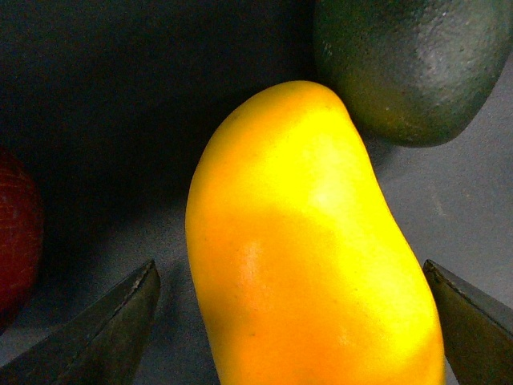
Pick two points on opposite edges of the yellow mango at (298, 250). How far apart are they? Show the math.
Real size ≈ 5.4 cm
Edges: (193, 280), (396, 224)
Size in the image = sqrt((396 - 193)^2 + (280 - 224)^2) = 211 px
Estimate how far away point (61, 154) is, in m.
0.127
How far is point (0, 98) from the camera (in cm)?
12.8
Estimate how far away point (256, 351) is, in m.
0.072
